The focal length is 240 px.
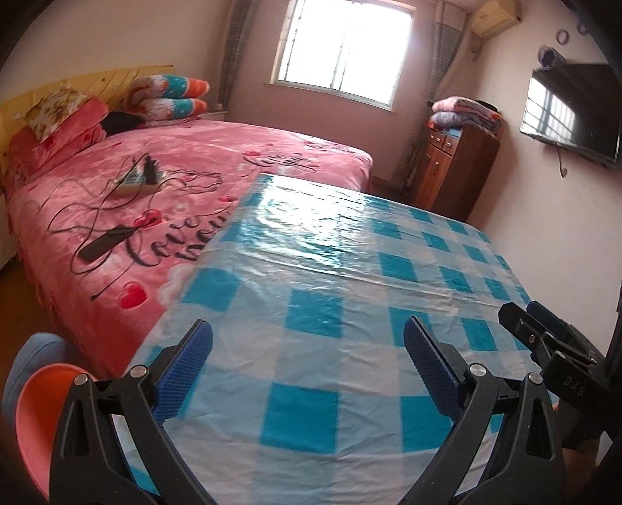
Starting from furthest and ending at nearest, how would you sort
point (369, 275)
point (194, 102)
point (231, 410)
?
point (194, 102) → point (369, 275) → point (231, 410)

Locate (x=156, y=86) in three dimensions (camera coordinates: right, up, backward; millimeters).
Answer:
(-1129, 1253, -1180)

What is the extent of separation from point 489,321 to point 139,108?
2.271 meters

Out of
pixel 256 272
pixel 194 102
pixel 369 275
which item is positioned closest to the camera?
pixel 256 272

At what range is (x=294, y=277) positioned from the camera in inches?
10.87

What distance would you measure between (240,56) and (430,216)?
298.8cm

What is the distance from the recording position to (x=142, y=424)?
3.9 centimetres

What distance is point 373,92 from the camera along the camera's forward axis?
6.969ft

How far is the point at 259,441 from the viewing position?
0.129 m

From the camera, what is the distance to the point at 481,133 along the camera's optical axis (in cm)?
109.2

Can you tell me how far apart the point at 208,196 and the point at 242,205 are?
0.267 meters

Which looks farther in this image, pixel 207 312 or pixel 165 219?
pixel 165 219

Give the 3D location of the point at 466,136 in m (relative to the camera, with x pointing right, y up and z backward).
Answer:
(1.028, 0.754, -1.147)

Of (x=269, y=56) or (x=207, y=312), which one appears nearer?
(x=207, y=312)

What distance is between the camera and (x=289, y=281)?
10.65 inches

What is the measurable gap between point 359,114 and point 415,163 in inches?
31.82

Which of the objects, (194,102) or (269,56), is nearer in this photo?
(194,102)

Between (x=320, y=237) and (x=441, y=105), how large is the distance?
1791 mm

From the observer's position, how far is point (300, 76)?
2.230 metres

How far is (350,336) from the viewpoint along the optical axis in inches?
8.76

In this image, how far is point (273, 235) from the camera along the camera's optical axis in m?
0.337

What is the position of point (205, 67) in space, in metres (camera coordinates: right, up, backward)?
(-1.219, 2.224, -1.996)

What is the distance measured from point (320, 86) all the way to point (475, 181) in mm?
1956
